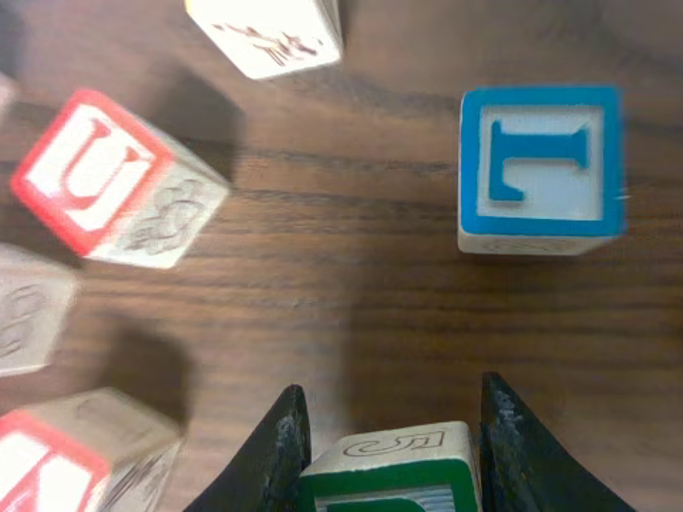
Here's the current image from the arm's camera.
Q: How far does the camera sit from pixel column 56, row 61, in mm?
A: 156
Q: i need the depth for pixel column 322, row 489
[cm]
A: 7.7
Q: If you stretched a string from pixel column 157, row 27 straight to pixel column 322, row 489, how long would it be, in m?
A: 0.142
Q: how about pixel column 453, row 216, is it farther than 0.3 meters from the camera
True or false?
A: false
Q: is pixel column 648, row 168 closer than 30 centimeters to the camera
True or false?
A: true
